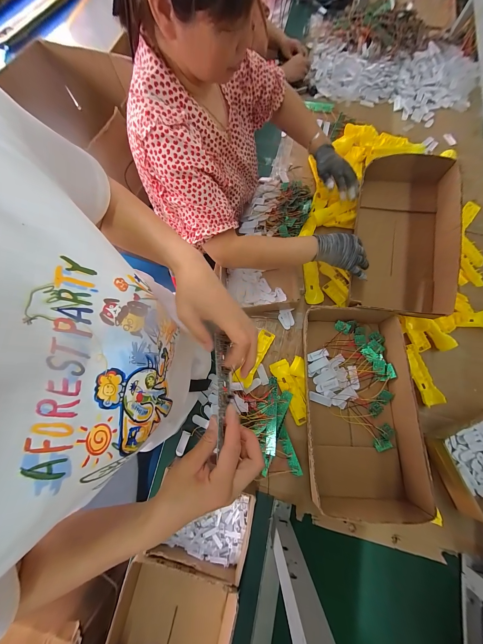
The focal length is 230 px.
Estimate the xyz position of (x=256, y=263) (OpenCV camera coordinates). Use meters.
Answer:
(0.037, -0.139, 0.538)

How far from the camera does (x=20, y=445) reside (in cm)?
15.8

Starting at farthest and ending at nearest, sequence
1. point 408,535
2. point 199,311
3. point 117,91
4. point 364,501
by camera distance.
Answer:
point 117,91, point 408,535, point 364,501, point 199,311

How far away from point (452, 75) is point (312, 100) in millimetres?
532

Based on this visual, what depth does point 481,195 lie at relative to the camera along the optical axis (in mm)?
712

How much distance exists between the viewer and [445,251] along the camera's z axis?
0.567 metres

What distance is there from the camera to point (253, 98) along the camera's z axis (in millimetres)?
593

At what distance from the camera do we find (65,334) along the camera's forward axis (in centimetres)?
18.4

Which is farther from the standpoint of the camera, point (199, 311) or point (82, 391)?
point (199, 311)

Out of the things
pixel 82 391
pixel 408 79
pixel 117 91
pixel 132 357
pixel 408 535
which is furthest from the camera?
pixel 117 91

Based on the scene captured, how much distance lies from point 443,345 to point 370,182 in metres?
0.500

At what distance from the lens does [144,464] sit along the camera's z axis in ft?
2.585

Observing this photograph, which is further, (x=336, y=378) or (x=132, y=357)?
(x=336, y=378)

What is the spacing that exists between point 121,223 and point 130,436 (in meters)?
0.263

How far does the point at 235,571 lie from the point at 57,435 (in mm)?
533

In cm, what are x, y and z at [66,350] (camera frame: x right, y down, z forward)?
(-14.3, 2.3, 18.4)

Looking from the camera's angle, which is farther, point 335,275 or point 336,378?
point 335,275

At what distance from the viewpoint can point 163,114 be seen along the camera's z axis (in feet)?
1.287

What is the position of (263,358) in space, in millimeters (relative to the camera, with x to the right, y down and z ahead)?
(60, 99, 619)

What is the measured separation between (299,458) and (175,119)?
75.2 cm

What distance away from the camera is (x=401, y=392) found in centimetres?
50.4

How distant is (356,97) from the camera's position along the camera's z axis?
34.61 inches

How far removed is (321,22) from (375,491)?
1791 mm
